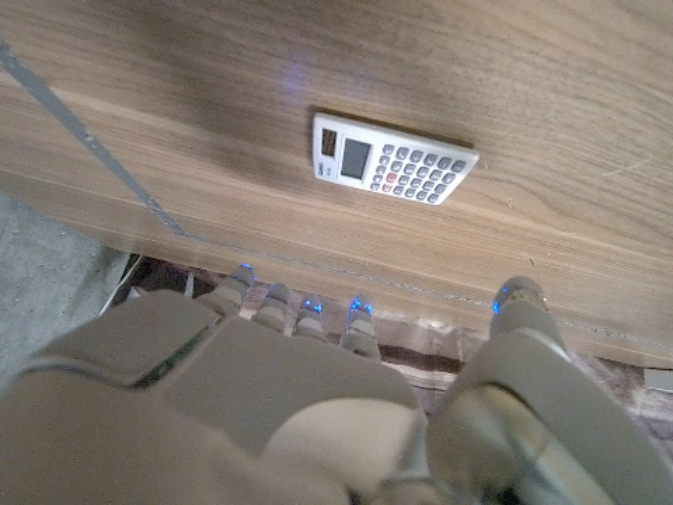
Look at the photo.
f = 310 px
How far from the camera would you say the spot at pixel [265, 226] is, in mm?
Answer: Roughly 337 millimeters.
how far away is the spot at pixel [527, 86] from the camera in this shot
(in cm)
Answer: Roughly 11.8 centimeters.
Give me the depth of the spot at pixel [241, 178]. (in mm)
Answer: Roughly 241 millimeters.
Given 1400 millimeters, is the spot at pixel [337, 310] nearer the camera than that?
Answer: Yes.
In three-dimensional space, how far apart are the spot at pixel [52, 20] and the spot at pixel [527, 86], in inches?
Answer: Roughly 7.7 inches.
